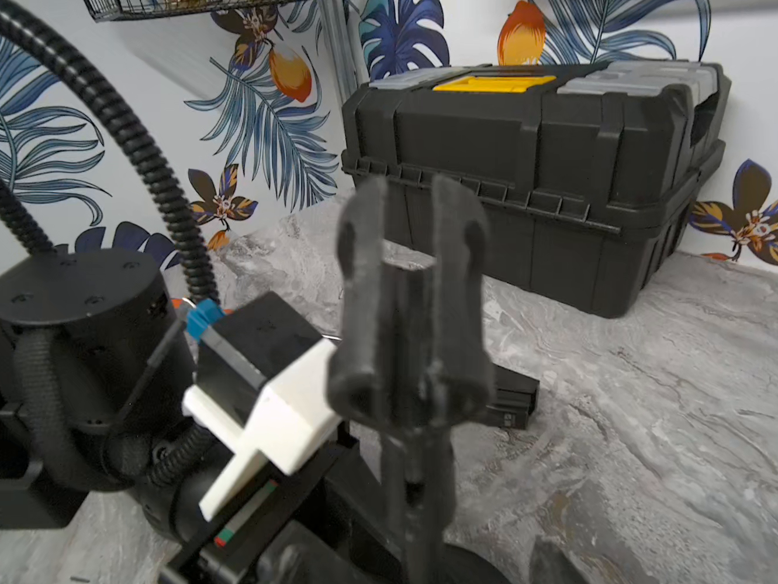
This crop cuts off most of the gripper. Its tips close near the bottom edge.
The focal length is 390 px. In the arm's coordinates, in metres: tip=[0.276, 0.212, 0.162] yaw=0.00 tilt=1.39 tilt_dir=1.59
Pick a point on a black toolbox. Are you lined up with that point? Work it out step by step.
Black toolbox: pixel (583, 150)
Spot straight below the gripper: below the picture
Gap right in the picture ≈ 0.131 m
Gap up in the picture ≈ 0.309 m
Picture right, in the arm's axes = (cos(yaw), sin(yaw)) = (cos(0.00), sin(0.00)) = (1.000, 0.000)
Picture up, in the arm's axes = (-sin(yaw), cos(yaw)) = (0.000, 1.000)
Move = gap right · picture right + gap up · picture up = 0.131 · (1.000, 0.000) + 0.309 · (0.000, 1.000) = (0.131, 0.309) m
Goal = tip + move = (0.276, 0.212) + (0.131, 0.309) = (0.407, 0.521) m
Distance to move = √(0.131² + 0.309²) = 0.336 m
Lined up (within 0.02 m)? 0.336 ≥ 0.02, so no
